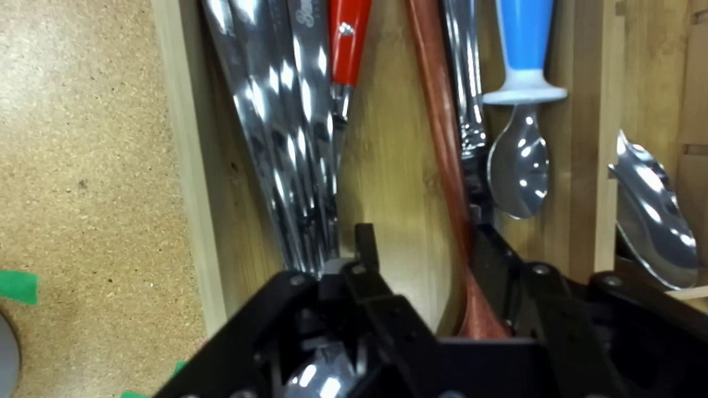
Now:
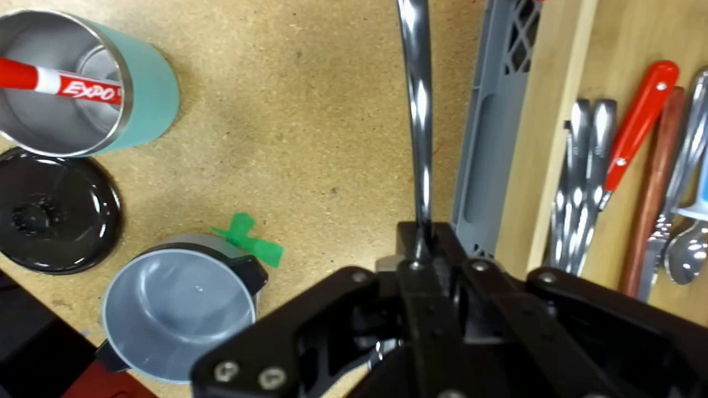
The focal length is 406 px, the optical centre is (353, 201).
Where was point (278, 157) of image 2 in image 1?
out of view
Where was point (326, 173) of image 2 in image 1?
[63, 162]
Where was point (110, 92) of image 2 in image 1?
out of view
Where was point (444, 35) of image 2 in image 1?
out of view
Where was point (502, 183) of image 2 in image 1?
hidden
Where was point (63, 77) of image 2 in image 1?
out of view
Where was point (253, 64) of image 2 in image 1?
out of view
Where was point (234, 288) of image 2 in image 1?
out of view
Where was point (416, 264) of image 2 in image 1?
on the gripper
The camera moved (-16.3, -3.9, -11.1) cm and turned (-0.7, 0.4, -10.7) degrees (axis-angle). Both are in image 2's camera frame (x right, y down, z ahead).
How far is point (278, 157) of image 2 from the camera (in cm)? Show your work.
Same point in image 1: out of view, so can't triangulate
Depth by eye ≈ 37.6 cm
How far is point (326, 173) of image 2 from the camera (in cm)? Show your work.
Same point in image 1: (63, 162)
Lens distortion: small
With the camera's turn undone = (63, 162) rotated by (0.7, -0.4, 10.7) degrees = (71, 103)
Disparity in x = 71 − 326 = -255 px
Pixels from centre = 71 − 353 = -282 px
Depth = (focal length × move right − pixels from centre × move ahead) ÷ disparity = (406 × (-16.3) − (-282) × (-11.1)) ÷ (-255) = (-6617.8 − 3130.2) ÷ (-255) = -9748 ÷ (-255) = 38.2 cm
